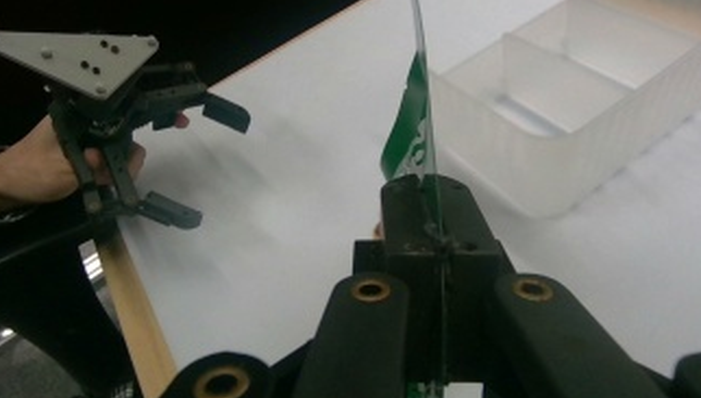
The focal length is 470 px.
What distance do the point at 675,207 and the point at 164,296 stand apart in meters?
0.377

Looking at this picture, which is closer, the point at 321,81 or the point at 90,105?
the point at 90,105

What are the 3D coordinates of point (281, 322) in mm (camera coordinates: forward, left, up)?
(336, 47, -86)

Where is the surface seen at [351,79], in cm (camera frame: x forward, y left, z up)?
(48.8, -0.2, 12.4)

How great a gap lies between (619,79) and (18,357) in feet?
5.099

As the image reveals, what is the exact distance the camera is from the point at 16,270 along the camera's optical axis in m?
0.443

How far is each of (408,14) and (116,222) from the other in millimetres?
377

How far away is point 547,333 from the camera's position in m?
0.060

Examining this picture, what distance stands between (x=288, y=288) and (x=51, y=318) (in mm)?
329

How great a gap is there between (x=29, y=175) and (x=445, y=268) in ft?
1.290

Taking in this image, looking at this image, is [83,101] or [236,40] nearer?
[83,101]

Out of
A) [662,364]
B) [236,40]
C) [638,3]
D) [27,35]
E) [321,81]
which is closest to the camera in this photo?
[662,364]

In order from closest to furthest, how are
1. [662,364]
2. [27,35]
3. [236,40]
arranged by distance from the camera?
[662,364] < [27,35] < [236,40]

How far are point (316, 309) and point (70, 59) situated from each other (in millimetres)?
225

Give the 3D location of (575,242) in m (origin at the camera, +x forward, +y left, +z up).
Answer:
(0.312, -0.153, -0.030)

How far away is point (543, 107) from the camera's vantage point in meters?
0.391

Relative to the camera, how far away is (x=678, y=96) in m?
0.303

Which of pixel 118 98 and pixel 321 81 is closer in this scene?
pixel 118 98

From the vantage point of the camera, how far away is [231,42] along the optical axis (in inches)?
48.92

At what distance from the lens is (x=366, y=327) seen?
2.51 inches

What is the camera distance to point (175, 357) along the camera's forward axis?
34.1 centimetres

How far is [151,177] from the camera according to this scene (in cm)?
47.1

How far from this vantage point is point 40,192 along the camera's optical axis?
0.381 m
